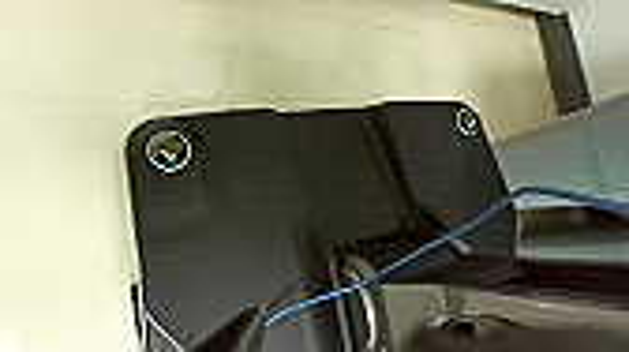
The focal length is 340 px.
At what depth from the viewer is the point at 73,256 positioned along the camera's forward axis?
2.033 feet

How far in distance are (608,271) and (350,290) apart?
9.34 inches

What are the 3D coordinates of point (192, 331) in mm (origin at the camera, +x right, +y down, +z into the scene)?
(-145, 185, 406)

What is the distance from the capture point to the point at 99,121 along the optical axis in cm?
67.3

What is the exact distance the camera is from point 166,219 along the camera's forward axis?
427 mm

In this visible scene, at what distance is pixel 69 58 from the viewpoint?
0.67 m

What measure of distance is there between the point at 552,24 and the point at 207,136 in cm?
139.2

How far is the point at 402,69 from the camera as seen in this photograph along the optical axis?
997mm

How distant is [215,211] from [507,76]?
3.773 ft

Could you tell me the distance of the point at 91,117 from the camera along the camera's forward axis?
0.67m

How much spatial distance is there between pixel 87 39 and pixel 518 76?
4.230 feet

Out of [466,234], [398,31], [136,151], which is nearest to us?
[136,151]

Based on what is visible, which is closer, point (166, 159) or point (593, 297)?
point (593, 297)

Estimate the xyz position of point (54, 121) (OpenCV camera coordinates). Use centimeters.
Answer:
(-49.3, -10.4, 64.6)

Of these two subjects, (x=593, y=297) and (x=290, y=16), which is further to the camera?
(x=290, y=16)

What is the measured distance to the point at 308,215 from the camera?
479 mm

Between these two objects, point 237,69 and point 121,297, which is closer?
point 121,297

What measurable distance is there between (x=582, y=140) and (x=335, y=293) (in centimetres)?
68.5

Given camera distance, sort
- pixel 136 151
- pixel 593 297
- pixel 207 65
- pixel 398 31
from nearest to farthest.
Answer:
pixel 593 297
pixel 136 151
pixel 207 65
pixel 398 31

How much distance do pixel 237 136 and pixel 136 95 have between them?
1.192ft

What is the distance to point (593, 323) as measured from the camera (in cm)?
20.3

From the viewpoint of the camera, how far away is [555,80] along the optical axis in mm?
1258

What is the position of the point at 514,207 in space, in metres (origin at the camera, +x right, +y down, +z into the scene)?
(0.381, 0.060, 0.646)
